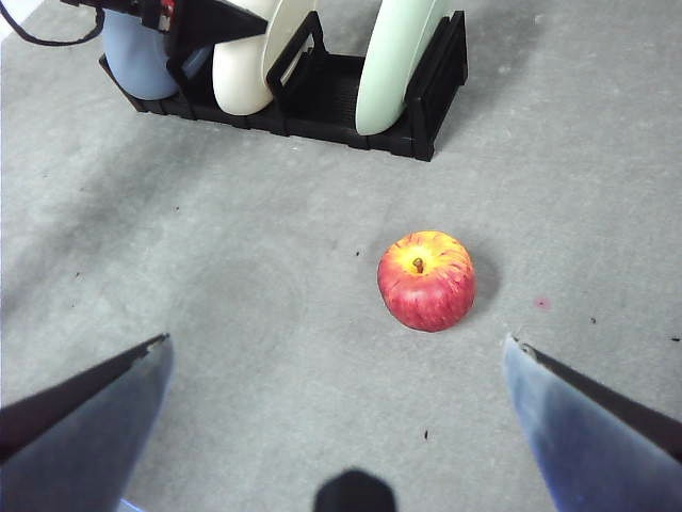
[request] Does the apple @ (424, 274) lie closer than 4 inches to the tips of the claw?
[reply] no
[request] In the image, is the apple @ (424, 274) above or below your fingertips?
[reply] above
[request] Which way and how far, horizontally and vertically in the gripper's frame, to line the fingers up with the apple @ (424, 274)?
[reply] right by 2.1 inches, down by 2.5 inches
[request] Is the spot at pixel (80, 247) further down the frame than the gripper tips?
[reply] no
